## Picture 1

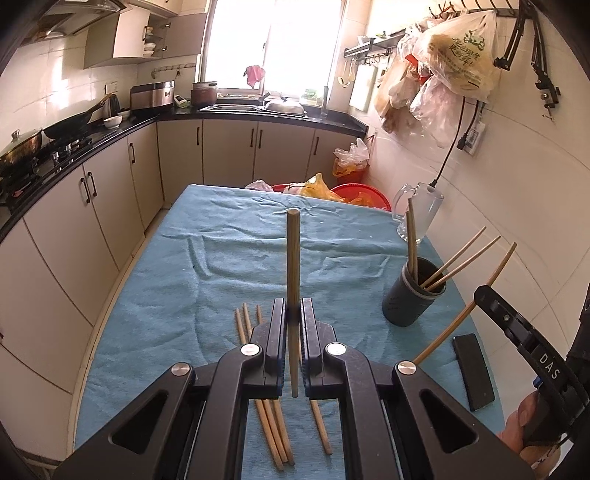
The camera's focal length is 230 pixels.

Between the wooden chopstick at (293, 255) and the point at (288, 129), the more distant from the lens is the point at (288, 129).
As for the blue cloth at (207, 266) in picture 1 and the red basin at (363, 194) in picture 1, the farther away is the red basin.
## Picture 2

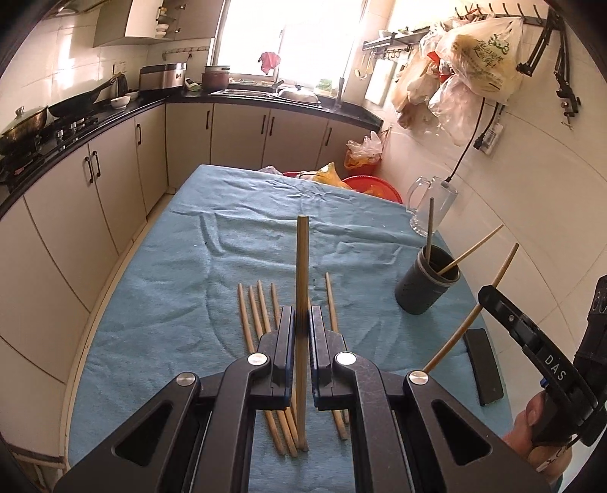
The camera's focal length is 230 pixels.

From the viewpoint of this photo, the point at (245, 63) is 1441 millimetres away.
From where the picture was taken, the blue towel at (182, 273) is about 319 millimetres away.
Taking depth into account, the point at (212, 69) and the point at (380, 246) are 1746 millimetres apart.
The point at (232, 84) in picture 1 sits 1569 millimetres from the camera.
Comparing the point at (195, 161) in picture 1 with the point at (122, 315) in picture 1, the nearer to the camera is the point at (122, 315) in picture 1.
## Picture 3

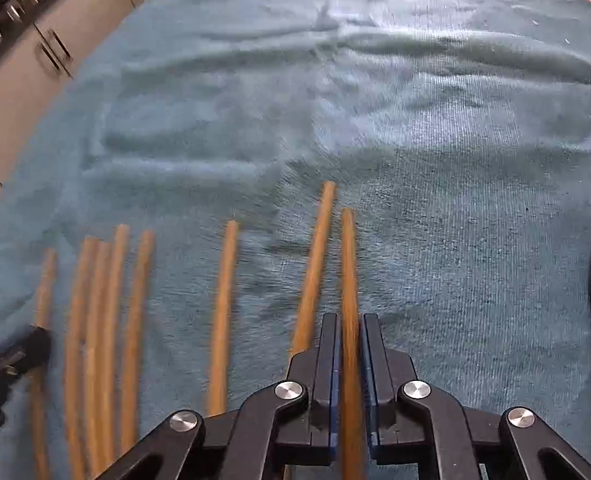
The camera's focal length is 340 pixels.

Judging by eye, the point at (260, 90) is 199 millimetres from the camera.
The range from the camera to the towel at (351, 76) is 189 millimetres.
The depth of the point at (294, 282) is 143 millimetres.
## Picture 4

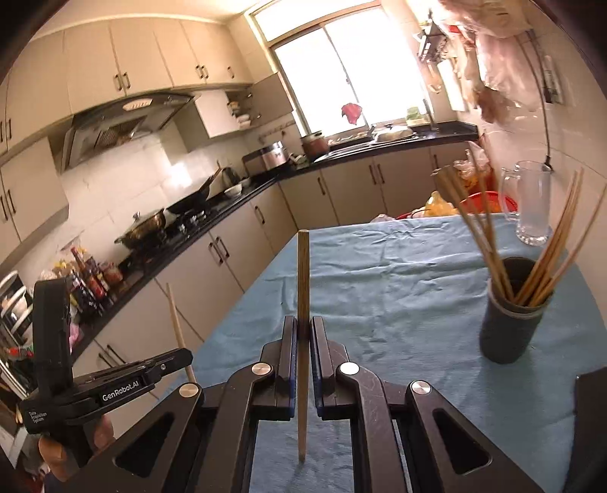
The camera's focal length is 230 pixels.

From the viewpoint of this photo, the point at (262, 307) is 451 millimetres away.
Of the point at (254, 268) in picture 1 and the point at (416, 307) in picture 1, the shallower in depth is the point at (416, 307) in picture 1.
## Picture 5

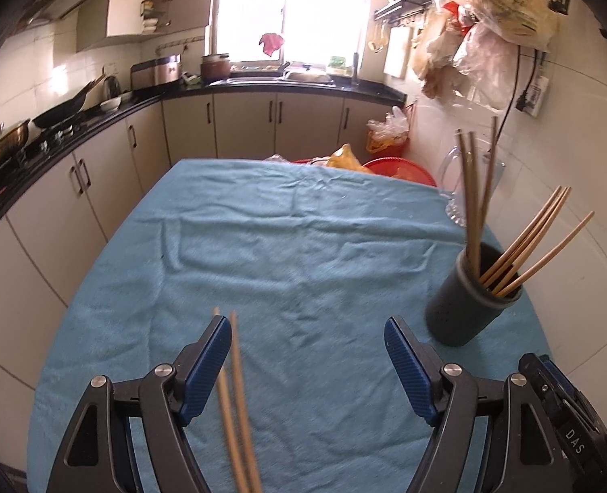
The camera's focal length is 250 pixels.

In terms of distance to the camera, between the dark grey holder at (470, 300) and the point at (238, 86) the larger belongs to the point at (238, 86).
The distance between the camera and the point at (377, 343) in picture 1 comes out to 321 millimetres.
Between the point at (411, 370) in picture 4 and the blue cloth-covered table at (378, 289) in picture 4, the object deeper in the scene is the blue cloth-covered table at (378, 289) in picture 4.
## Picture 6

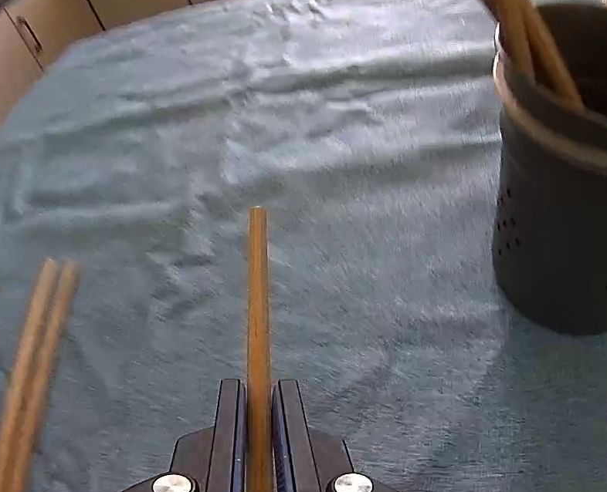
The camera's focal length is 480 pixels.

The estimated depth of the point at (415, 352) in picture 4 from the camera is 252 millimetres.
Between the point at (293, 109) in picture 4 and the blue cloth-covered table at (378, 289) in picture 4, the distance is 1996 millimetres.
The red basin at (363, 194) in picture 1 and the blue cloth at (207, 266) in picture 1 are 840 millimetres apart.
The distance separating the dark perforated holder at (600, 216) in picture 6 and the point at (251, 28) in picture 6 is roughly 368 millimetres.
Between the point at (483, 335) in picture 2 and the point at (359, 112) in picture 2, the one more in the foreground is the point at (483, 335) in picture 2.
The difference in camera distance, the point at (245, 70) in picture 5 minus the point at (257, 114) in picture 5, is 230 millimetres.
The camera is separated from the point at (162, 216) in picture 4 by 1101 millimetres.
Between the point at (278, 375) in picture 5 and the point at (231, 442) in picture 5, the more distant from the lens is the point at (278, 375) in picture 5.
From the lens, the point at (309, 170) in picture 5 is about 497 millimetres away.
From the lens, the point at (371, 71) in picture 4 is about 1358 millimetres away.
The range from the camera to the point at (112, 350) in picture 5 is 188 millimetres.
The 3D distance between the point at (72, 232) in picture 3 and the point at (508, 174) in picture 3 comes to 258 millimetres.
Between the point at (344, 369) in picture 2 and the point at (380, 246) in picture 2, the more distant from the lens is the point at (380, 246) in picture 2.
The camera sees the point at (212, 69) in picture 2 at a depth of 1233 millimetres.
